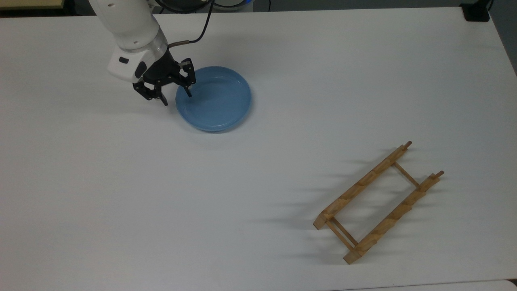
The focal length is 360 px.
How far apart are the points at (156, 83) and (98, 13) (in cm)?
21.4
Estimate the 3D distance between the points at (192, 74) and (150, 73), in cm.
10.5
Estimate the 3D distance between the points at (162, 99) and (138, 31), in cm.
24.1
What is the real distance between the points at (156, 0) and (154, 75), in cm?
15.9
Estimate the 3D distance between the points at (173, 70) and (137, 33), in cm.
15.8
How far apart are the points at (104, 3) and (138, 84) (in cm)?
24.0
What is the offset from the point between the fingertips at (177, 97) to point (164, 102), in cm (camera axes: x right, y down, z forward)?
-2.8, 1.4, -1.7
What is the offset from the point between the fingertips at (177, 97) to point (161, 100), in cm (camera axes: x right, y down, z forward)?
-3.4, 0.9, -2.3
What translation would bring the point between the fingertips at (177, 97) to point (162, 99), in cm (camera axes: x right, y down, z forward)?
-3.0, 0.9, -3.0
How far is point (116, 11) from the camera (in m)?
0.593
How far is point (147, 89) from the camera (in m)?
0.845
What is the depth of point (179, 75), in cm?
83.6
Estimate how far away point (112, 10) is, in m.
0.591
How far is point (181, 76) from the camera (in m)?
0.848
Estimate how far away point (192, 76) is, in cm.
82.8
